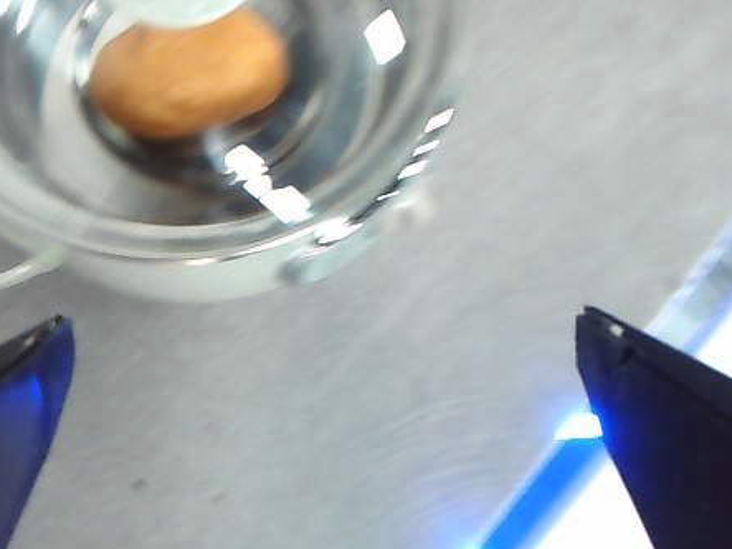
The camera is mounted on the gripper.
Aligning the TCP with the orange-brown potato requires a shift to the left.
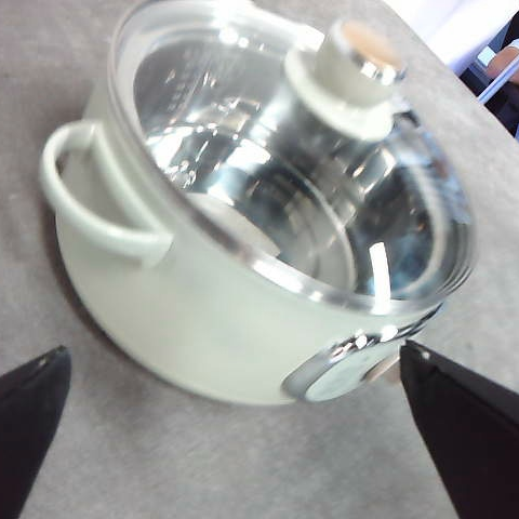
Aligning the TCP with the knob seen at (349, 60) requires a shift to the right.
